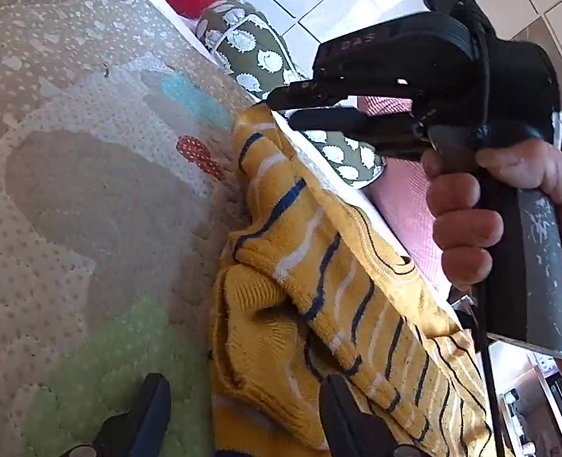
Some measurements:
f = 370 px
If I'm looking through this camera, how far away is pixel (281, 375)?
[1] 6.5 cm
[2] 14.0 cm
2
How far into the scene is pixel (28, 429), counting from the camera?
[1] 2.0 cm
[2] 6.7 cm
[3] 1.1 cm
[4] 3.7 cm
2
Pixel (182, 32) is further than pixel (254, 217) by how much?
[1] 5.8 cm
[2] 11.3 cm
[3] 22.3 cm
3
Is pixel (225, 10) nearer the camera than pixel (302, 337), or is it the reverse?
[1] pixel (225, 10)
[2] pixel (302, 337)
2
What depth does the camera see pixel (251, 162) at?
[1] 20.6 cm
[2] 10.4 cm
1
